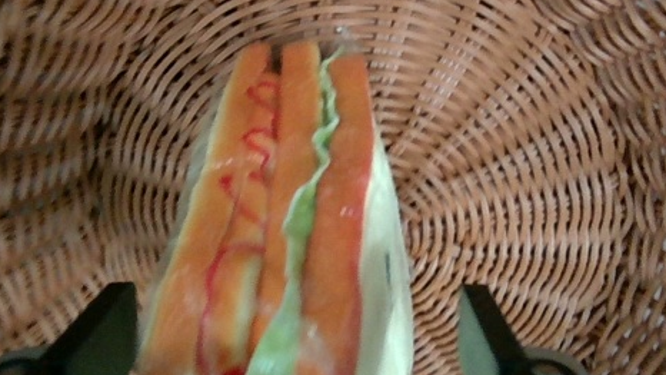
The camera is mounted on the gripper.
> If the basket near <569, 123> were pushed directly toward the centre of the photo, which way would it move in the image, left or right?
left
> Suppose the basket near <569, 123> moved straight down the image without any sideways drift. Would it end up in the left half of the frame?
no
